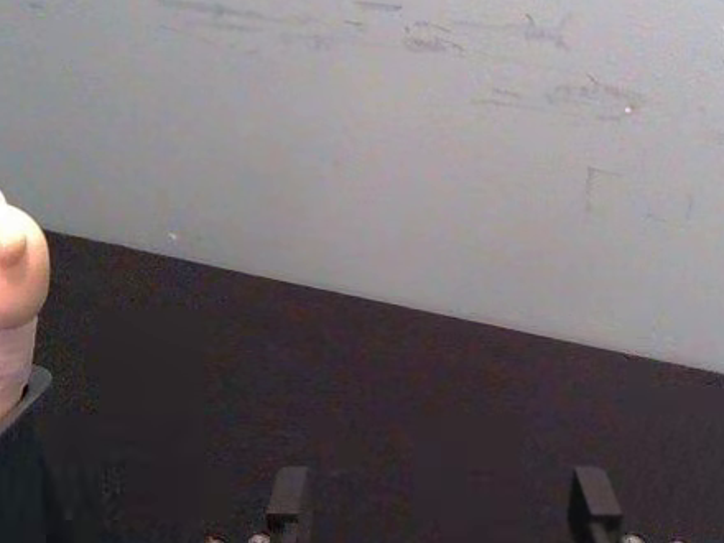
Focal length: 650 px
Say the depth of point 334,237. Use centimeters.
42.0 cm

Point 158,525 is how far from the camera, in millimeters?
260 mm

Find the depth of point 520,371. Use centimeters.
37.8 cm

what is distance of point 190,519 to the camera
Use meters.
0.264 m

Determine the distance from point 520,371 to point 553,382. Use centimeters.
2.0 cm

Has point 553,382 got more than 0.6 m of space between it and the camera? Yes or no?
no

